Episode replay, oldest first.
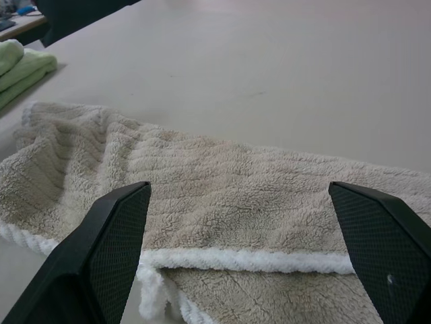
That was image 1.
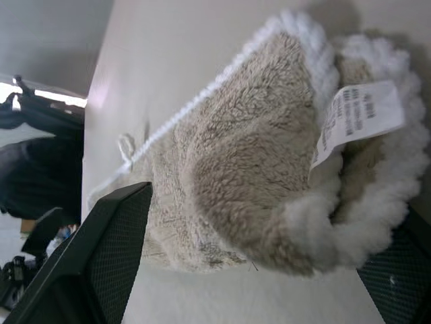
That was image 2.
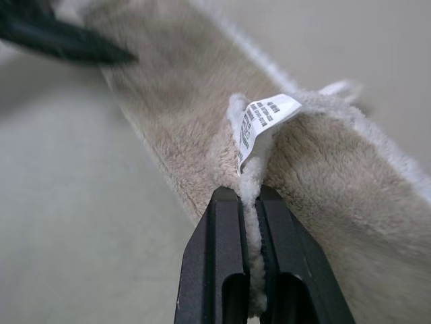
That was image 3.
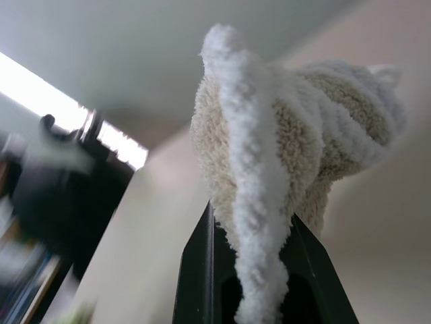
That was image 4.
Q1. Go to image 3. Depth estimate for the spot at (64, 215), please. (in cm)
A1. 16.7

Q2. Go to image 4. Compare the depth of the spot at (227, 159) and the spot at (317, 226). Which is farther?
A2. spot at (317, 226)

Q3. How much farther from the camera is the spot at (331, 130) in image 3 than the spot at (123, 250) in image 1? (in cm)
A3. 2.4

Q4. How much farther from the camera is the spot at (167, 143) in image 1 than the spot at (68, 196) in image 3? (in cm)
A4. 3.7

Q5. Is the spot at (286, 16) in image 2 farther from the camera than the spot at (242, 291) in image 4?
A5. yes

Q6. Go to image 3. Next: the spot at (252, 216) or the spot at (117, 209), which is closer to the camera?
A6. spot at (252, 216)

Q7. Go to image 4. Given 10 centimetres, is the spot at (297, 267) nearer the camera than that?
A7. yes

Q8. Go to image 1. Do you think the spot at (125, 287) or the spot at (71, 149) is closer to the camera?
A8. spot at (125, 287)

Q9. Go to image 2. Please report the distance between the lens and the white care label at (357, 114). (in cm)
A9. 6.8

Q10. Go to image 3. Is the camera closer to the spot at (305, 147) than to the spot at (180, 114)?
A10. yes

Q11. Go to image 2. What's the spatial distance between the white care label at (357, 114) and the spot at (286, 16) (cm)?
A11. 4.9

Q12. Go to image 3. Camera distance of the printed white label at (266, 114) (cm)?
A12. 8.5

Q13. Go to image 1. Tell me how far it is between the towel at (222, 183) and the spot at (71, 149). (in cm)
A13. 13.4

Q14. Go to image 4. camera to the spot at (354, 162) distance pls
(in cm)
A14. 9.2

